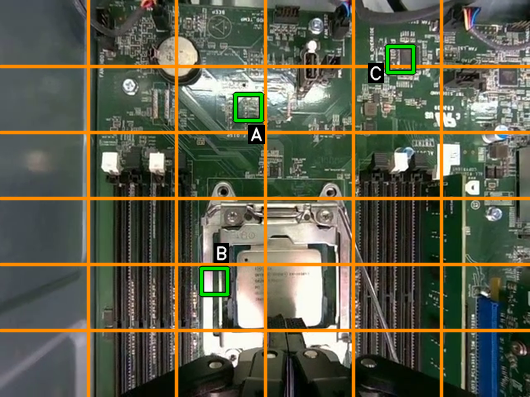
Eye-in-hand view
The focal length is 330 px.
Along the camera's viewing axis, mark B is 6.5 in out.
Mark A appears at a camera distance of 6.6 in.
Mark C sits 6.9 in from the camera.
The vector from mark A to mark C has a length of 3.4 in.
